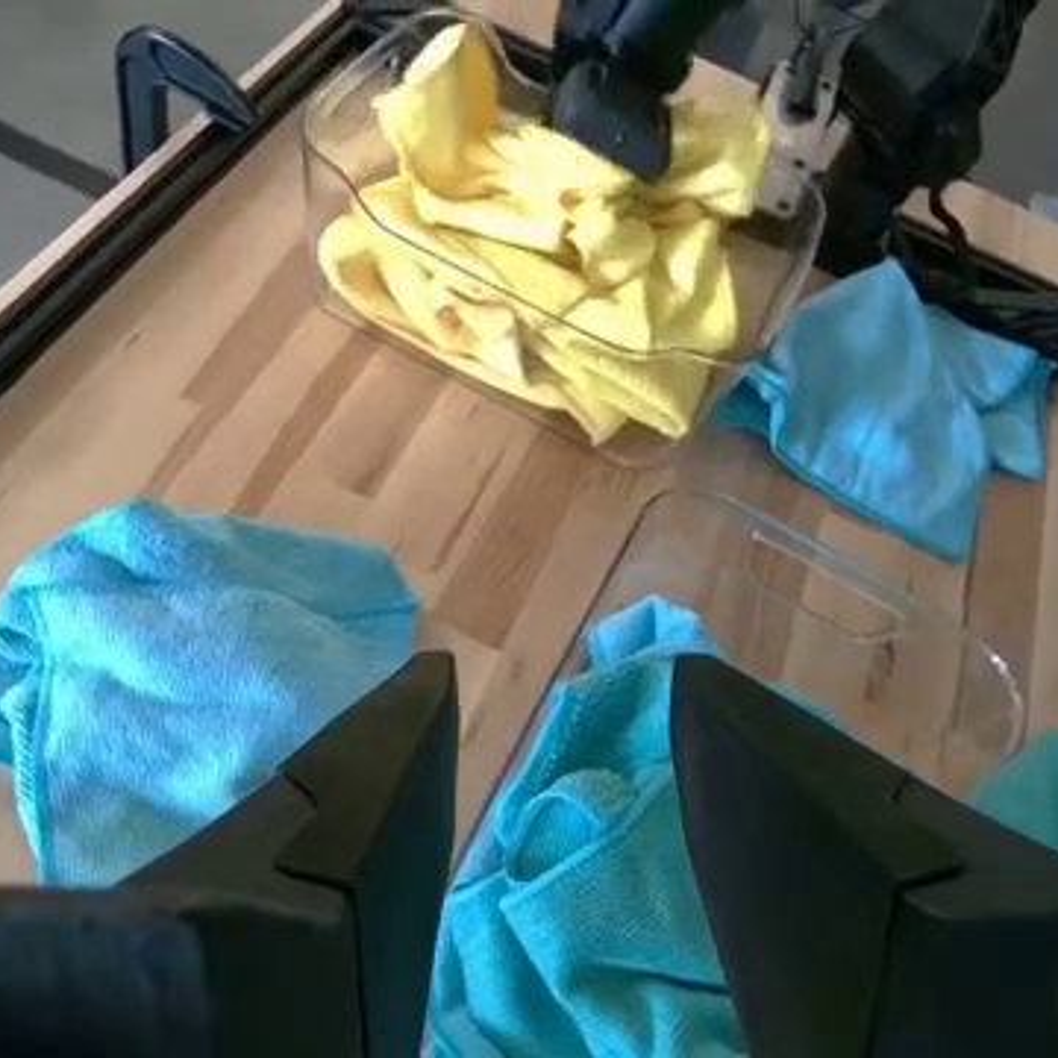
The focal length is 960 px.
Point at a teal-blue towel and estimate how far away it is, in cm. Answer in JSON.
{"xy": [577, 956], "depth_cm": 31.0}
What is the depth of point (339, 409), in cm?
50.7
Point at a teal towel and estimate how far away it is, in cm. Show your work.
Pixel: (897, 398)
Edges: (785, 330), (1000, 468)
Size in the image = √((1000 - 785)² + (468 - 330)²) = 255 px
Real size ≈ 16.5 cm
Distance = focal length × real size / size in the image = 960 × 16.5 / 255 = 62.1 cm
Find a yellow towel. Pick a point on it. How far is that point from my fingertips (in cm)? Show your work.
Where the fingertips would meet: pixel (577, 704), depth ≈ 11.0 cm
Yellow towel: pixel (512, 216), depth ≈ 48.3 cm
Forward = object depth - fingertip depth = 48.3 - 11.0 = 37.3 cm
Right of the fingertips ≈ 0.2 cm
Down from the fingertips ≈ -18.2 cm
Straight-line distance = √(forward² + right² + down²) = √(37.3² + 0.2² + (-18.2)²) = 41.5 cm
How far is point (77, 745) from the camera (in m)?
0.35
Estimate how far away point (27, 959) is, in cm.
3.4
